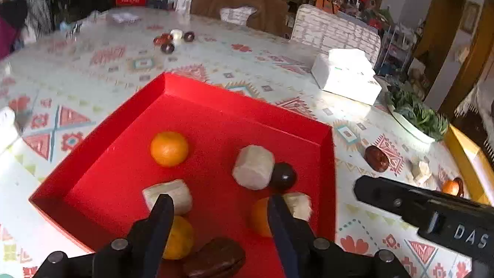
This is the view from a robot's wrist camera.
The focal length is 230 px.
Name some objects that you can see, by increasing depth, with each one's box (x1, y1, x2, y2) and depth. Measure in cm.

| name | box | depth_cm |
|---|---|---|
| orange fruit | [163, 215, 194, 260] | 14.3 |
| orange fruit | [250, 198, 272, 237] | 17.1 |
| white cylindrical piece | [142, 179, 192, 215] | 17.3 |
| white cylindrical piece | [232, 145, 275, 190] | 20.1 |
| orange fruit | [150, 131, 189, 167] | 20.4 |
| dark round ball | [270, 162, 297, 191] | 20.9 |
| white tissue box | [311, 49, 382, 105] | 38.9 |
| dark round ball | [161, 43, 175, 54] | 41.7 |
| white patterned chair | [290, 4, 381, 66] | 80.3 |

